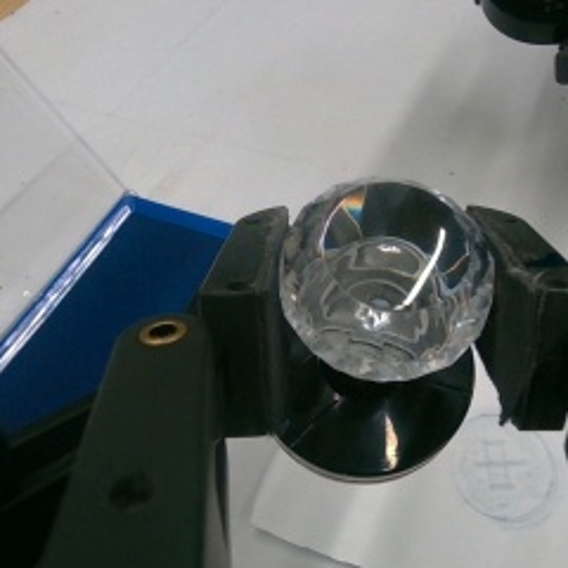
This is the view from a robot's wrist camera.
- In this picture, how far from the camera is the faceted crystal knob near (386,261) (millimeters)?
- It's 84 mm away.
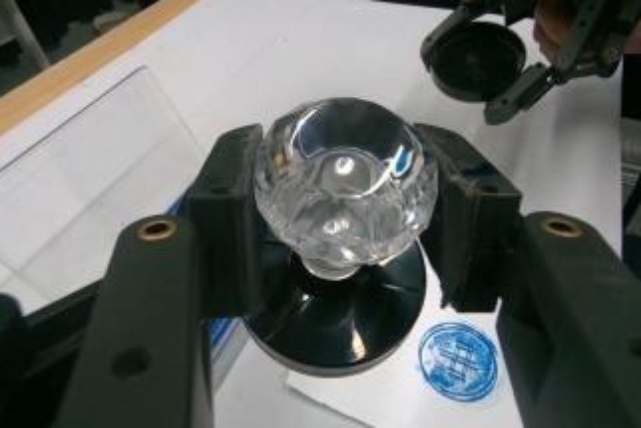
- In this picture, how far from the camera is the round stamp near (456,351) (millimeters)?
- It's 230 mm away.
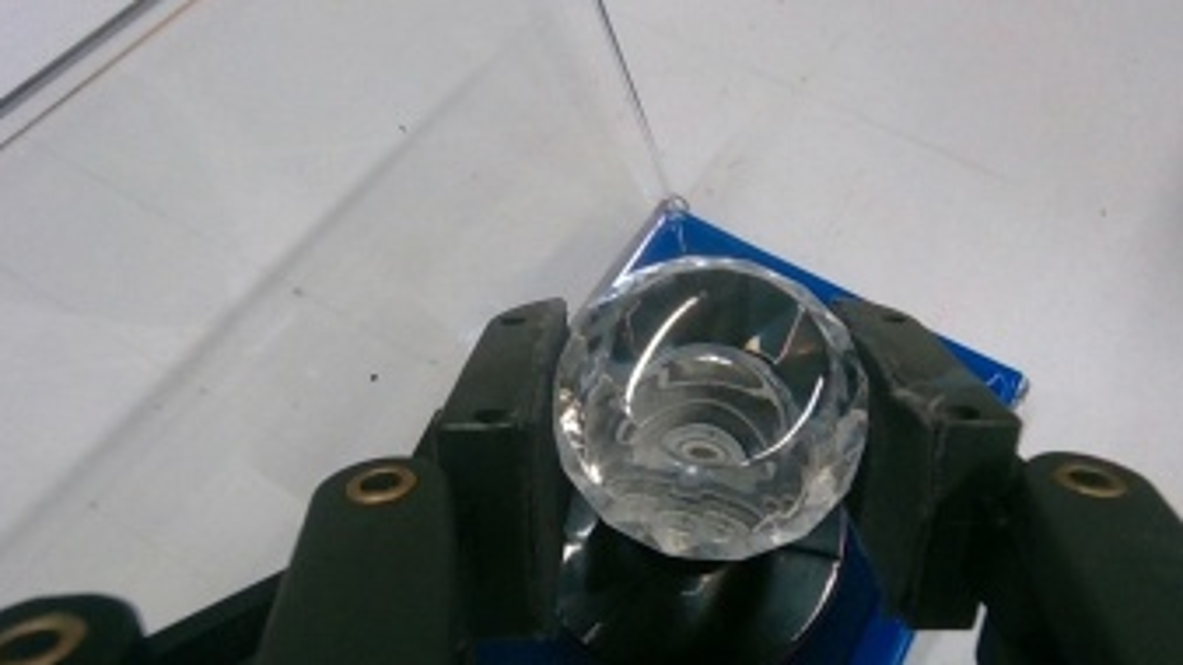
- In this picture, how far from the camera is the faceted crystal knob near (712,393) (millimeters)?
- It's 84 mm away.
